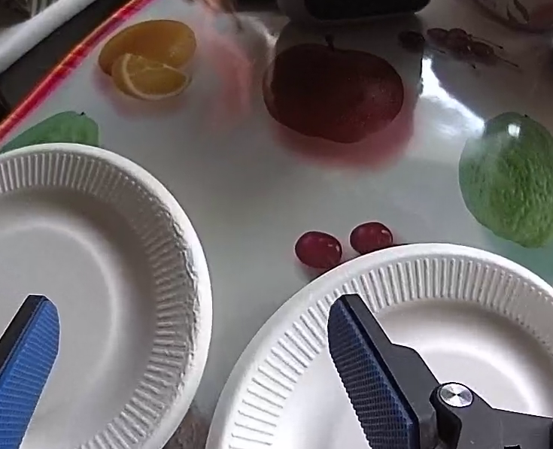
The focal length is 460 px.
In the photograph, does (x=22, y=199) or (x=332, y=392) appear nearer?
(x=332, y=392)

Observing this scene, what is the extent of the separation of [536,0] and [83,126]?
1.063ft

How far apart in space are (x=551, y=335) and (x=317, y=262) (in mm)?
114

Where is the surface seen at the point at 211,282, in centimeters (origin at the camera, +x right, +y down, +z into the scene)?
(-2.8, 2.5, 20.0)

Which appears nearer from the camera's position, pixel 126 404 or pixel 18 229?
pixel 126 404

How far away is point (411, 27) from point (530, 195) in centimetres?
14.4

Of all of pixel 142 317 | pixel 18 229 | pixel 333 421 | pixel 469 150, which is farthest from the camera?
pixel 469 150

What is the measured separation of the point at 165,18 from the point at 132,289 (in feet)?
0.665

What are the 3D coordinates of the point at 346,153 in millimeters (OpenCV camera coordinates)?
(37, -36, 235)

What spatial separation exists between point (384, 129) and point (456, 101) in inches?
2.16

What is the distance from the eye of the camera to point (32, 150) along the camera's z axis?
210 millimetres

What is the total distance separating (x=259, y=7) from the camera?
30.1 centimetres

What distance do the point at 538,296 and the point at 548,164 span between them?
0.090 metres

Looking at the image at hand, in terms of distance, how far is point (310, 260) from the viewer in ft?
0.676

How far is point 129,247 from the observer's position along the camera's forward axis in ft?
0.641

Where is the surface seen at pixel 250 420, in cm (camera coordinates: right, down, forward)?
(-0.7, 6.9, 15.2)

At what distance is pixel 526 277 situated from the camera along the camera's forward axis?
18.6 cm

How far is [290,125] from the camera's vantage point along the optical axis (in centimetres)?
24.5

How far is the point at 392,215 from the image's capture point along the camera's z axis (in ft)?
0.713

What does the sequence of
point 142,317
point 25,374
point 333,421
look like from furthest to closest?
1. point 142,317
2. point 333,421
3. point 25,374

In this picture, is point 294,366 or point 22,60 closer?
point 294,366

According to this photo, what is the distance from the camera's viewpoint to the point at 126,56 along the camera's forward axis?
0.274 metres

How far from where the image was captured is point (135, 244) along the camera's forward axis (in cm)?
19.5
